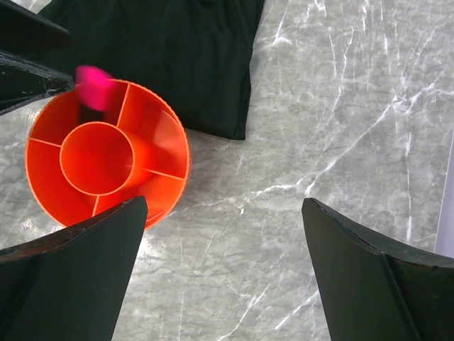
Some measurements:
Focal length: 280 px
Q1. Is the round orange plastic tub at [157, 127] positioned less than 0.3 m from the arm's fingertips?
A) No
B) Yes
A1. B)

